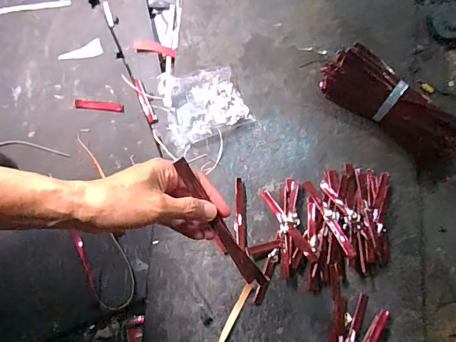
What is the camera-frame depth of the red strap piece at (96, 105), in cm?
65.9
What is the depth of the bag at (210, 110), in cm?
65.8
